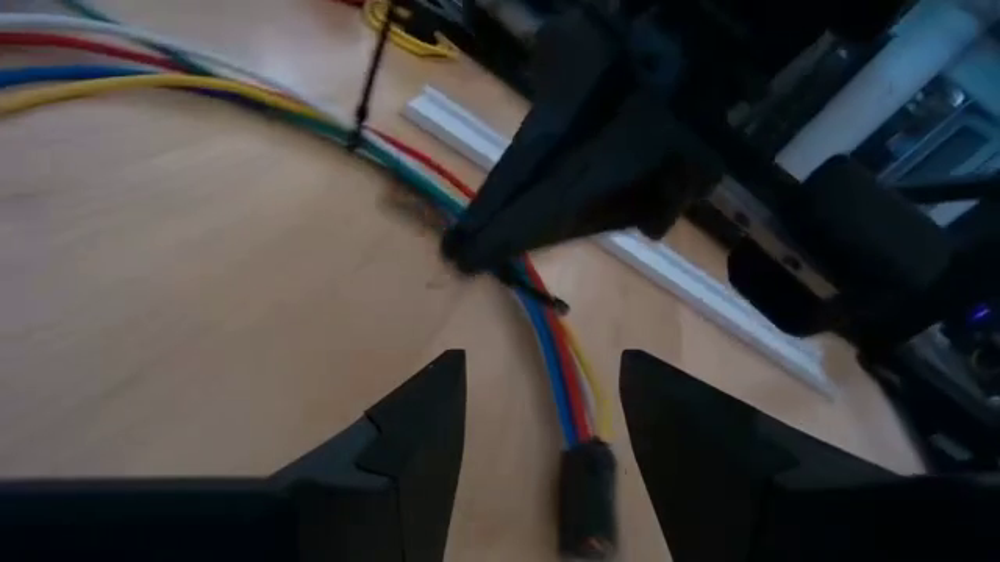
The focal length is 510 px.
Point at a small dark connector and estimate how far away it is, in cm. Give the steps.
Location: (586, 498)
Endpoints: (558, 500), (616, 500)
Size in pixels = 616 - 558 = 58 px
Physical size ≈ 2.0 cm
Depth = focal length * physical size / size in pixels = 510 * 2.0 / 58 = 17.6 cm
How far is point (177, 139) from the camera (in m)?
0.21
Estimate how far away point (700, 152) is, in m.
0.15
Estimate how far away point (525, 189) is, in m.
0.16
